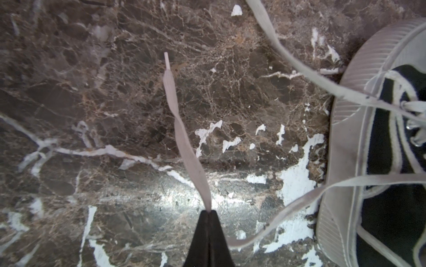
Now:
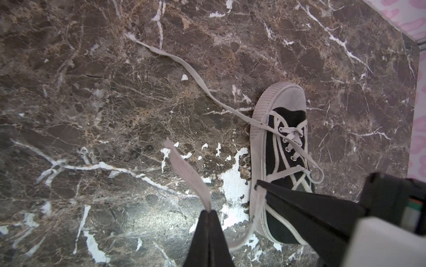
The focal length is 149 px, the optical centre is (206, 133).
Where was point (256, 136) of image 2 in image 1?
[349, 116]
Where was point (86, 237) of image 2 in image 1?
[93, 248]
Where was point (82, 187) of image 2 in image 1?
[83, 180]
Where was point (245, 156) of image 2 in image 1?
[319, 148]
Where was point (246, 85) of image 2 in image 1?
[335, 29]
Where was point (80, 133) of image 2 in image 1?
[75, 99]
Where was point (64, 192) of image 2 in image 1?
[59, 186]
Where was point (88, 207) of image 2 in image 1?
[94, 208]
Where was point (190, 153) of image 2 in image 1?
[239, 139]
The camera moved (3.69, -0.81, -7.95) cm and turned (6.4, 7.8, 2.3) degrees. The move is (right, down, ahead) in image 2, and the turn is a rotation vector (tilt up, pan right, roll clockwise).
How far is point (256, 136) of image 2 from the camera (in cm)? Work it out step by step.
In image 1: (349, 116)
Lens distortion: small
With the camera's turn undone = (349, 116) rotated by (-6.4, -7.8, -2.3) degrees = (313, 129)
Parallax in x = 313 - 256 = 57 px
Pixels from centre = 313 - 206 = 107 px
Depth = (focal length * move right - pixels from centre * move ahead) / parallax = (149 * 3.69 - 107 * (-7.95)) / 57 = (549.81 - (-850.65)) / 57 = 1400.46 / 57 = 24.6 cm
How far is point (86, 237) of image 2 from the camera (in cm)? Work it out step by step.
In image 1: (93, 248)
Lens distortion: small, but non-square pixels can throw off triangulation
Depth by eye ≈ 18.6 cm
